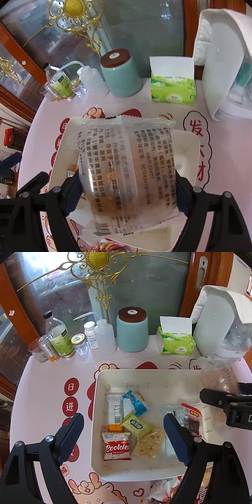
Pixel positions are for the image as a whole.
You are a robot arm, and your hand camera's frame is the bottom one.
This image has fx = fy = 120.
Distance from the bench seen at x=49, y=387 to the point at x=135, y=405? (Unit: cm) 30.1
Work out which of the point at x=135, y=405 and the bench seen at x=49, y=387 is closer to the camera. point at x=135, y=405
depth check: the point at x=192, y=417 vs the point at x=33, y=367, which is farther point at x=33, y=367
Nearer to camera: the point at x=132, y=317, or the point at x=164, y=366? point at x=132, y=317
